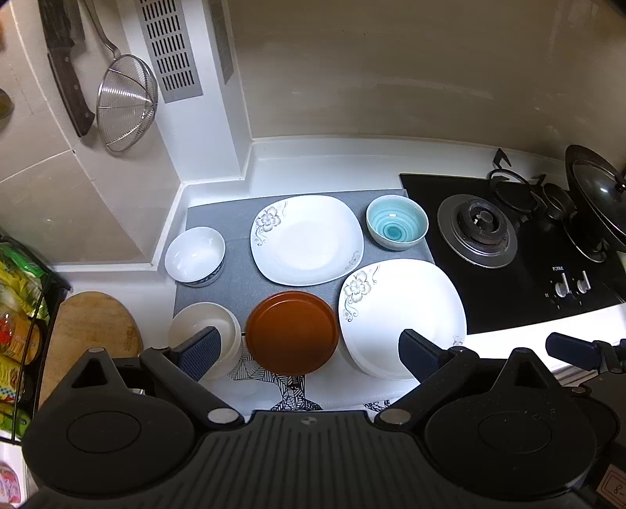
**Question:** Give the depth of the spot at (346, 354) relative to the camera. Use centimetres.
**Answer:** Roughly 45.0 centimetres from the viewpoint.

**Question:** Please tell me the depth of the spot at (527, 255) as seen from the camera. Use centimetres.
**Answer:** I'd estimate 53.6 centimetres.

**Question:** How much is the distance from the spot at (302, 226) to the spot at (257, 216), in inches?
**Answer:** About 3.6 inches.

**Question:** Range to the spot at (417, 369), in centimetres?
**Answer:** That's 11.7 centimetres.

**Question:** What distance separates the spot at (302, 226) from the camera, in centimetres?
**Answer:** About 58.3 centimetres from the camera.

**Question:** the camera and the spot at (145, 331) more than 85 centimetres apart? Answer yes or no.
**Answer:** no

